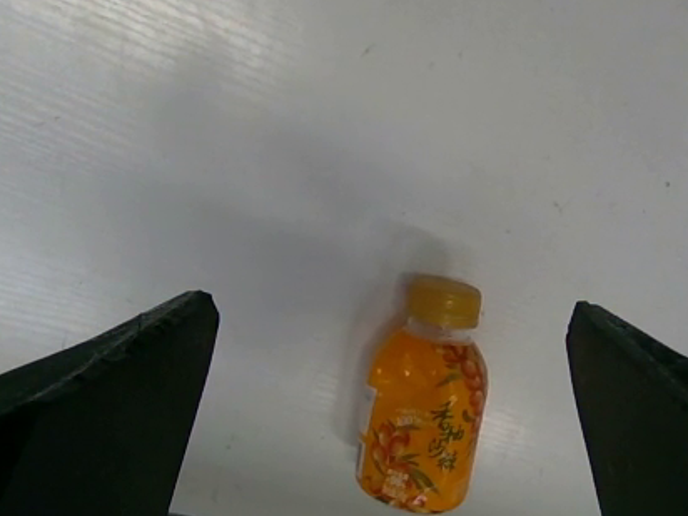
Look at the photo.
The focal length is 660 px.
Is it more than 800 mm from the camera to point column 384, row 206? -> No.
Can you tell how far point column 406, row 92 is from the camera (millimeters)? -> 336 mm.
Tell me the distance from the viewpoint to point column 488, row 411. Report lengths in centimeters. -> 40.0 cm.
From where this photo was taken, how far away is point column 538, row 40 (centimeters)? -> 34.2 cm.
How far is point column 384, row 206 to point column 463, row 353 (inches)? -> 3.4 in.
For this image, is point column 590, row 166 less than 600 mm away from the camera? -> Yes.
